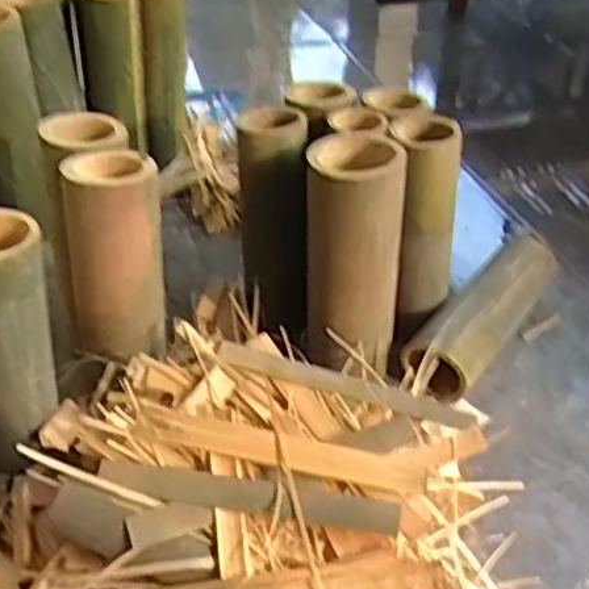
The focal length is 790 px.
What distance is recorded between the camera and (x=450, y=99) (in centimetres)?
239.3

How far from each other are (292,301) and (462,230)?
0.451 meters

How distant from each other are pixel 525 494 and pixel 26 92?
2.612 feet

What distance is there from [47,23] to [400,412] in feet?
2.338

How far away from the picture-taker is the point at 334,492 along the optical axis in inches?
28.04

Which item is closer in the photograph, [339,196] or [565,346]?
[339,196]

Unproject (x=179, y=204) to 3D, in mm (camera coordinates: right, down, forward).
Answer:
(-180, -141, 1238)

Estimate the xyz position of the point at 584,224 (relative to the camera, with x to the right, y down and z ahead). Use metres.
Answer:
(0.436, -0.106, 1.190)

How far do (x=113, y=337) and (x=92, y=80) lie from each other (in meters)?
0.486

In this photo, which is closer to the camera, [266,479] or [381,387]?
[266,479]

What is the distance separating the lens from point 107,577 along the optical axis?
67.8 centimetres

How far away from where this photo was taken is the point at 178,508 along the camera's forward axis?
27.74 inches

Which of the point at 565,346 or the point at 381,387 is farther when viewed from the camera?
the point at 565,346

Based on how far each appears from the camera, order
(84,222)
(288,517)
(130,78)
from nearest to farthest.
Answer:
(288,517) < (84,222) < (130,78)

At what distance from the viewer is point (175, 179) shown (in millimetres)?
1237

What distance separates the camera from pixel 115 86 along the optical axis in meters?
1.139

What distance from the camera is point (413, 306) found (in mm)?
963

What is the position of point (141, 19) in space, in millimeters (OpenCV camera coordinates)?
(-211, -379, 1093)

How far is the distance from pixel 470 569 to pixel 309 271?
358mm

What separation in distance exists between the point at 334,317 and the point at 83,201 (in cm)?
30.1

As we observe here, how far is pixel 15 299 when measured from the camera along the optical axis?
688 millimetres

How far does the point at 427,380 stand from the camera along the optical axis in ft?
2.890

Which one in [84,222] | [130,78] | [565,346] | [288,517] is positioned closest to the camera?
[288,517]
